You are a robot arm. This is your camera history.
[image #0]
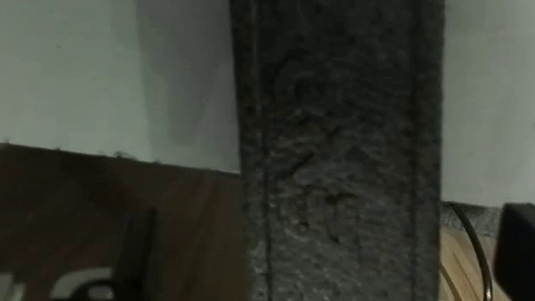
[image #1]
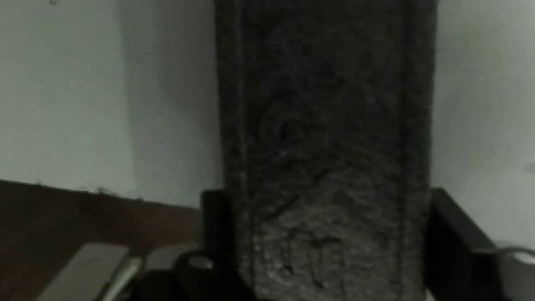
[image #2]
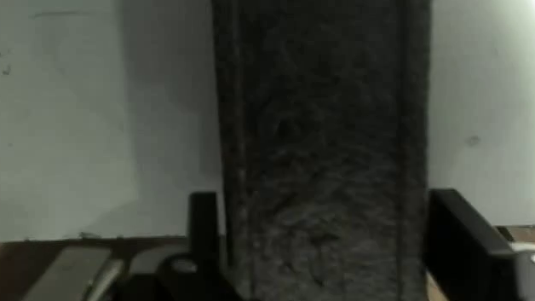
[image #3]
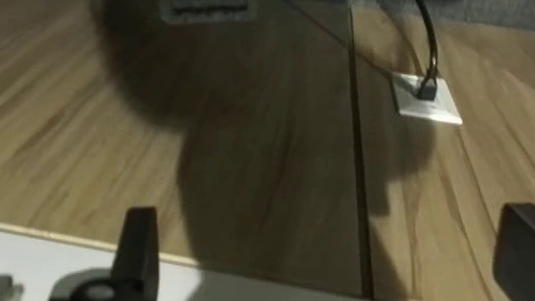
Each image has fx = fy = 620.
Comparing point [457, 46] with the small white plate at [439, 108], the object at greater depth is point [457, 46].
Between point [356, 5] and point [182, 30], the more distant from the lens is point [356, 5].
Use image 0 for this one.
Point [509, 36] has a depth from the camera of 170 millimeters.
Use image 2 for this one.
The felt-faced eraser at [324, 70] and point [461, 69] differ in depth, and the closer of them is the felt-faced eraser at [324, 70].
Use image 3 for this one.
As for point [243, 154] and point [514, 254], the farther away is point [243, 154].
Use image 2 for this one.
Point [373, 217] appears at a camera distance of 160 millimeters.
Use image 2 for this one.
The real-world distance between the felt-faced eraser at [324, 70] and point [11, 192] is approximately 110 millimeters.
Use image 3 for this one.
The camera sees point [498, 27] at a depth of 1179 millimeters.
